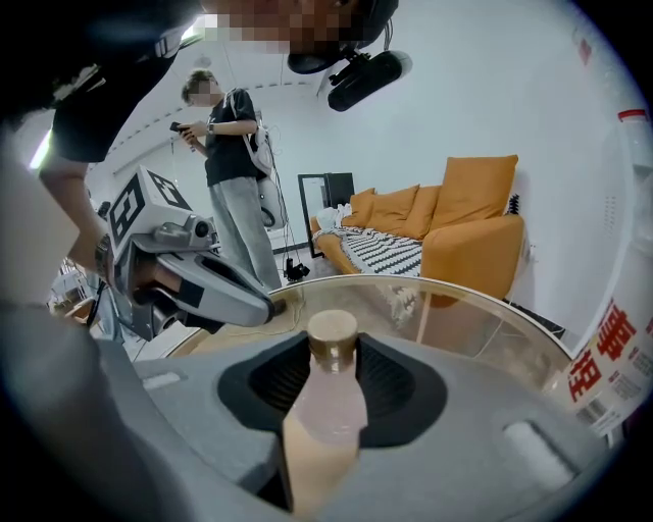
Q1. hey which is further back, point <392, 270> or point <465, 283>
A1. Point <392, 270>

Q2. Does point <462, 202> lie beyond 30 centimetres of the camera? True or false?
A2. True

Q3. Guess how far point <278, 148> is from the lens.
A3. 229.7 centimetres

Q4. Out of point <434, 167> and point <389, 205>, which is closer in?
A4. Point <434, 167>

